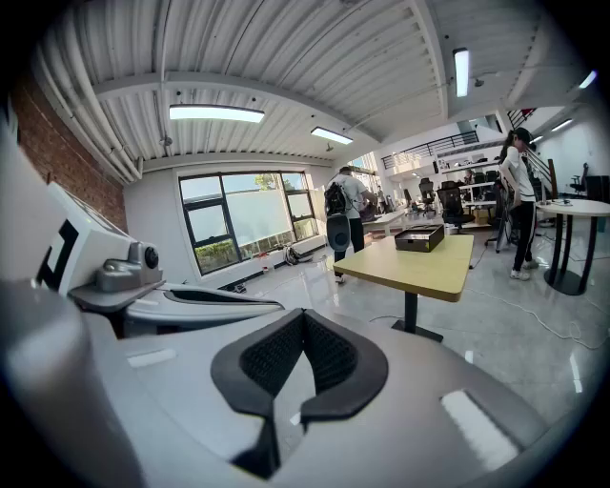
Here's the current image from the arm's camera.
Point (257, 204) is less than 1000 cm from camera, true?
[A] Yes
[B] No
B
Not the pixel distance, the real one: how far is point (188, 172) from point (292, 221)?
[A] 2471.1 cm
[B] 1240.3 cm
B
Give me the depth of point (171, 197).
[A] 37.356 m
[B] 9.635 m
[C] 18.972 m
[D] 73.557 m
B
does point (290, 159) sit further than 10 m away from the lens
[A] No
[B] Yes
B
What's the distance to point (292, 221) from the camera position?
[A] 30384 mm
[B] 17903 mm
B
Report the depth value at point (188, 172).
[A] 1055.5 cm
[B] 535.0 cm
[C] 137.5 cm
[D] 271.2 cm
A
